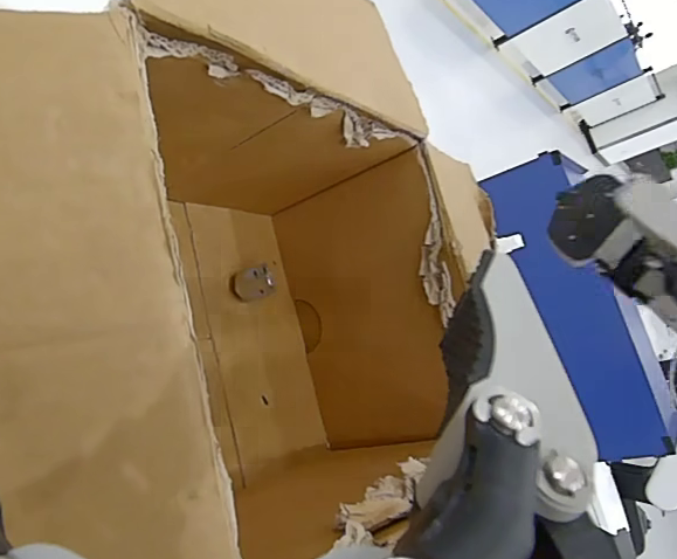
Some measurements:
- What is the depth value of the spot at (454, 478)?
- About 8.4cm.
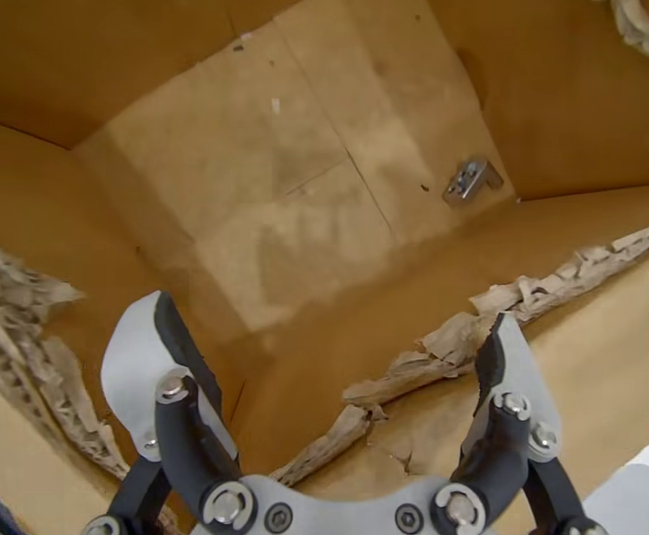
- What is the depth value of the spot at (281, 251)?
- About 25.6cm.
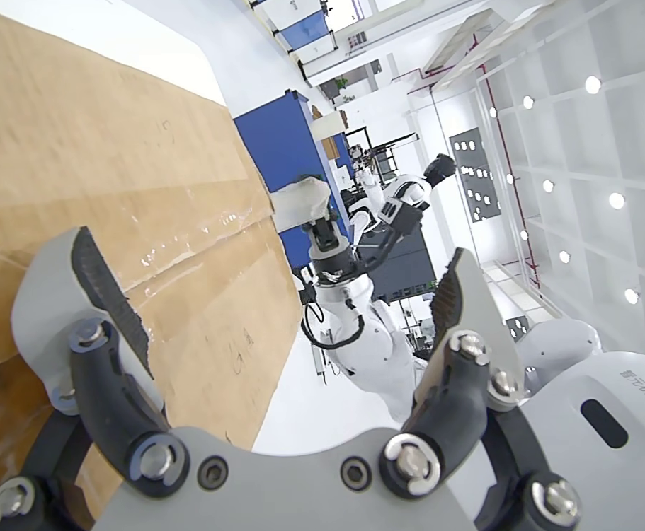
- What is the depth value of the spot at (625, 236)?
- About 533.2cm.
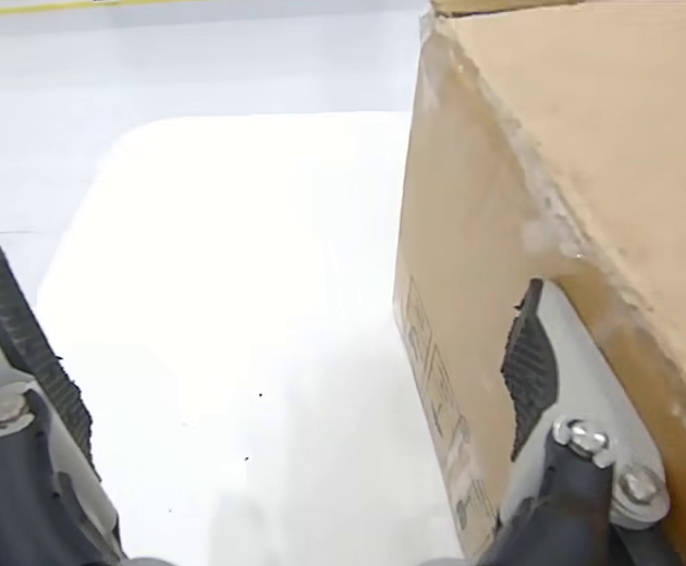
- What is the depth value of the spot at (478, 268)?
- About 16.2cm.
